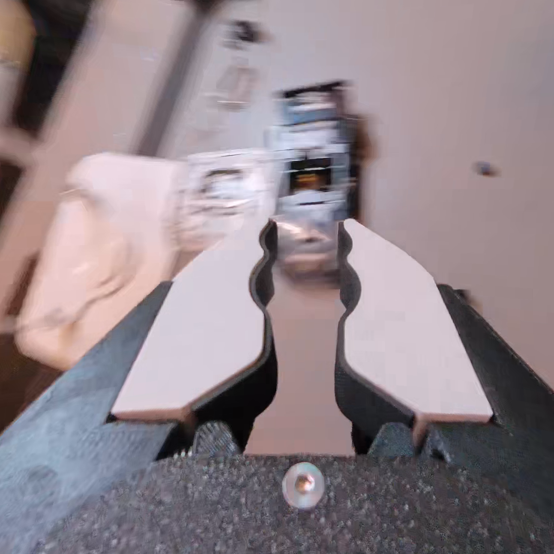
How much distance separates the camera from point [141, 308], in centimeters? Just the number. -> 8.8
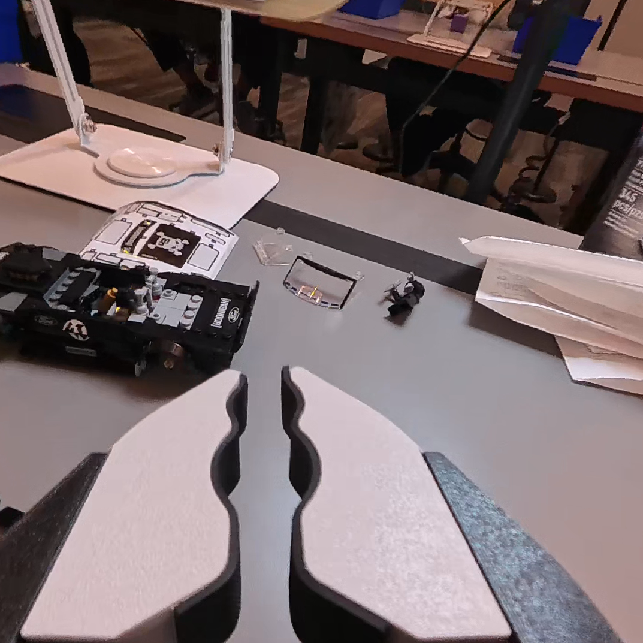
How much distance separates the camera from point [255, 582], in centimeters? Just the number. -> 17.3
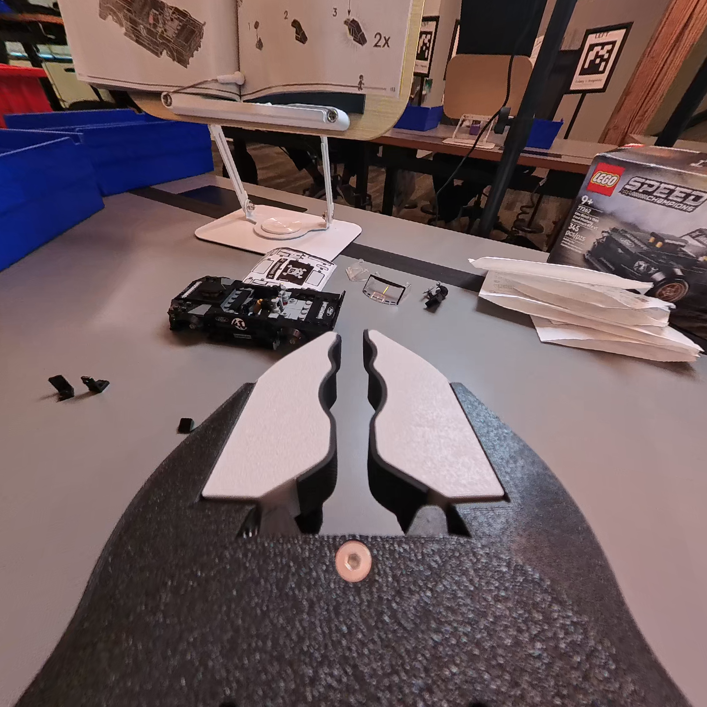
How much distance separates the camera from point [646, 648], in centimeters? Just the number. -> 4.4
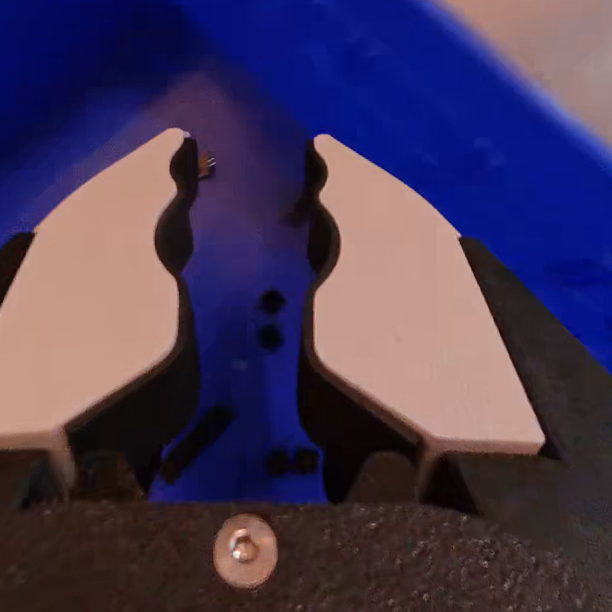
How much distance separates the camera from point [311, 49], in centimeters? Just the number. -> 16.9
